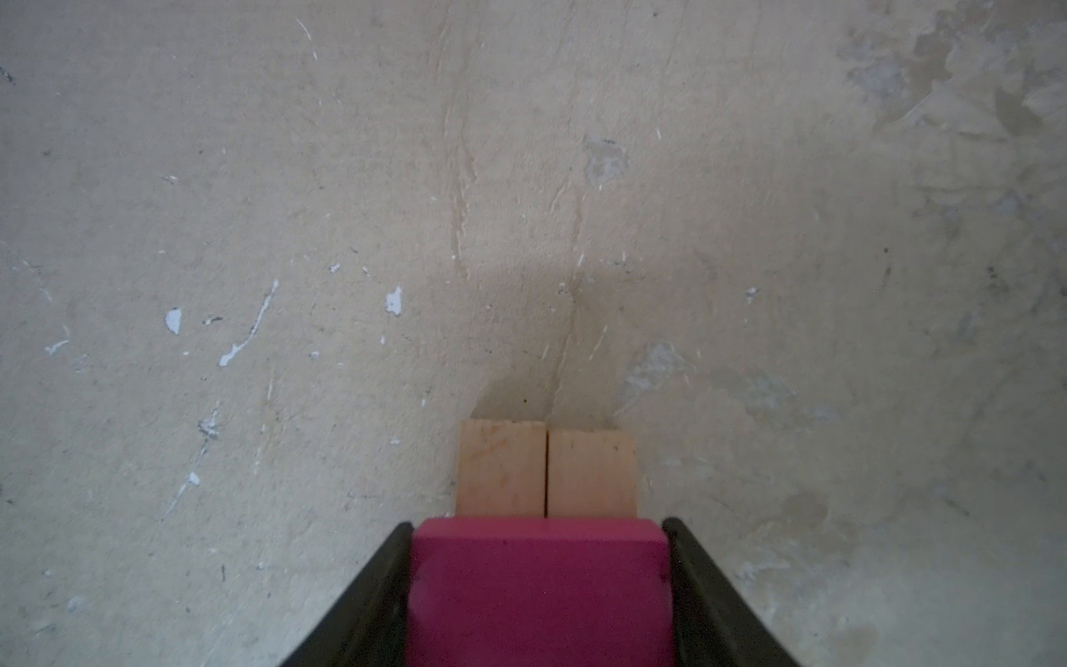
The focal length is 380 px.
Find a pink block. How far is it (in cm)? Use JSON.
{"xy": [528, 591], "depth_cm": 7.2}
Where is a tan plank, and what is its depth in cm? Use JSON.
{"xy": [502, 448], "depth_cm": 10.5}
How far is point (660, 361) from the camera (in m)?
0.12
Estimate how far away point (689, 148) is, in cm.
13.5
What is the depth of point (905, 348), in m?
0.13
